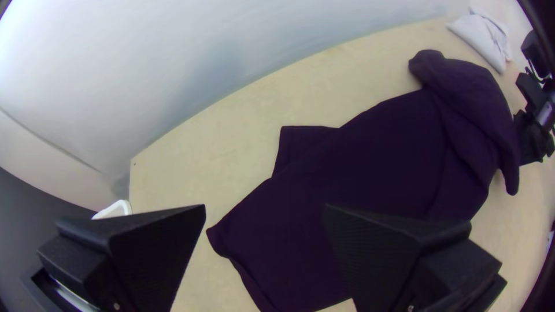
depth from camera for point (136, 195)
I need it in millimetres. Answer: Depth: 419 millimetres.
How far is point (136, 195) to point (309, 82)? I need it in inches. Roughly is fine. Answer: Roughly 19 inches in a straight line.
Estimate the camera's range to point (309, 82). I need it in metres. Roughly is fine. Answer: Its depth is about 0.35 metres.
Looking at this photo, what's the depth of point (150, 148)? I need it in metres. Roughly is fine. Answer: Approximately 0.46 metres.
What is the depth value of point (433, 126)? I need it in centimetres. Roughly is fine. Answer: 21 centimetres or so.
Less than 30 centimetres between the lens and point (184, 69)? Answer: No
